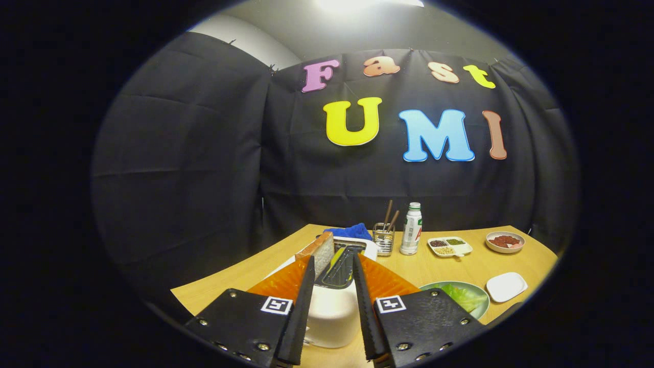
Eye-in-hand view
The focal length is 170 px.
Q: Tell which is farther away: the toaster at <334, 306> or the bottle at <411, 229>. Reply in plain English.
A: Ranking the toaster at <334, 306> and the bottle at <411, 229> by depth, the farther comes out as the bottle.
Q: distance from camera to the wooden table at <460, 266>, in cm? Reply in plain English.
A: Looking through the camera, the wooden table at <460, 266> is about 34.6 cm away.
Q: Check which of the chopstick holder at <383, 238> and the surface at <283, 118> is farther from the camera. Reply in plain English.
A: Comparing how far the chopstick holder at <383, 238> and the surface at <283, 118> are from the camera, the farther is the surface at <283, 118>.
Q: The surface at <415, 119>: less than 160 cm from camera?
A: yes
Q: How far does the surface at <334, 130> lie from the point of view of this shot, in cm? Reply in plain English.
A: The surface at <334, 130> lies at roughly 80.7 cm from the camera.
Q: What depth does the camera see the surface at <370, 183> at, in cm? Reply in plain English.
A: The camera depth at the surface at <370, 183> is 76.1 cm.
